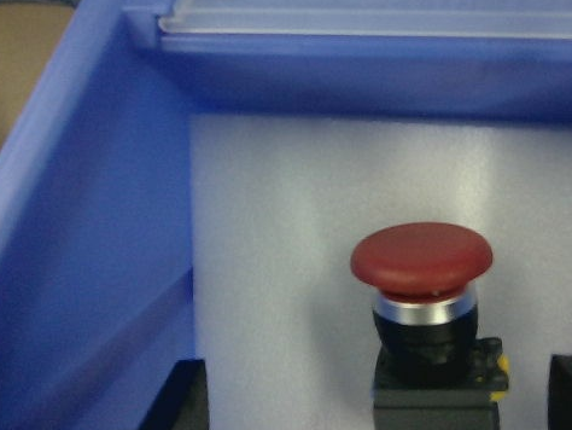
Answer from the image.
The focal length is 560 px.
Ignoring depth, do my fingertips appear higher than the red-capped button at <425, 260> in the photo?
no
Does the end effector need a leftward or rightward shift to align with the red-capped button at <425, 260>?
right
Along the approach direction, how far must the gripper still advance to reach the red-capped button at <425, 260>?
approximately 0.010 meters
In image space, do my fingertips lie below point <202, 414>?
no
